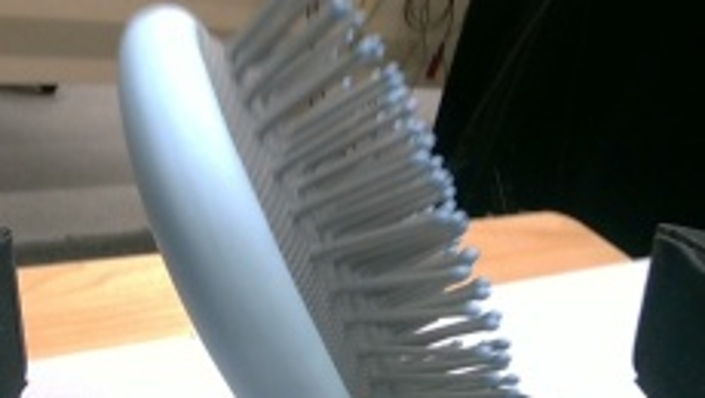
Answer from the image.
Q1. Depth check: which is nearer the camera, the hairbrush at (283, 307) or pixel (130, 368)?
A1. hairbrush at (283, 307)

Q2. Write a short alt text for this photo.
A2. A pale blue hairbrush seen up close above a table, with dark gripper fingers at the edges.

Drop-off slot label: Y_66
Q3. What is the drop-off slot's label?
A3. Y_66

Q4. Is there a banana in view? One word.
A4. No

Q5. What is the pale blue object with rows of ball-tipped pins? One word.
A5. Hairbrush

